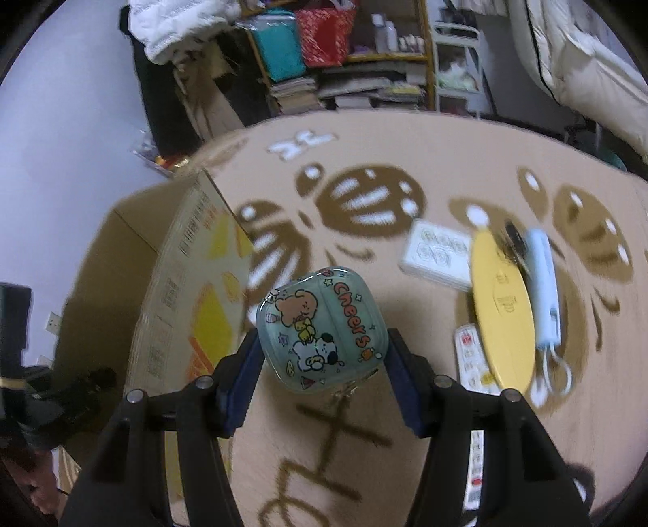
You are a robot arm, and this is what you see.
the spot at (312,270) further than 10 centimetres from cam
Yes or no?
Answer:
yes
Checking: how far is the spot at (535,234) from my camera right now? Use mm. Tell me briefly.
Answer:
Relative to the camera, the spot at (535,234) sits at a depth of 173 millimetres.
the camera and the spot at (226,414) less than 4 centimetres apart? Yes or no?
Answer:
no
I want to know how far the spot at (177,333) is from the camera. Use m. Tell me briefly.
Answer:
The spot at (177,333) lies at roughly 0.130 metres from the camera.
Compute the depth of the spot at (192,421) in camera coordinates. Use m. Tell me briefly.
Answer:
From where the picture was taken, the spot at (192,421) is about 0.056 metres away.
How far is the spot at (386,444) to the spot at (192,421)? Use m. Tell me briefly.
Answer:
Going straight from the spot at (386,444) to the spot at (192,421) covers 0.146 metres.
